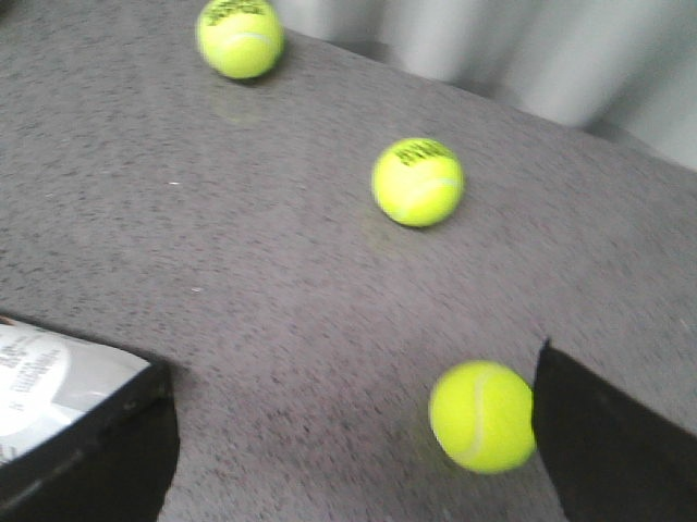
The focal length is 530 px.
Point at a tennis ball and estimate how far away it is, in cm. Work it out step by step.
Pixel: (480, 408)
Opposite edges: (478, 361), (485, 472)
Size in the image = sqrt((485 - 478)^2 + (472 - 361)^2) = 111 px
True size: about 6.6 cm
Depth = focal length * true size / size in the image = 530 * 6.6 / 111 = 31.5 cm
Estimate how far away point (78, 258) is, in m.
0.394
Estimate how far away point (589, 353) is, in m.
0.412
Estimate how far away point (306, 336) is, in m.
0.389
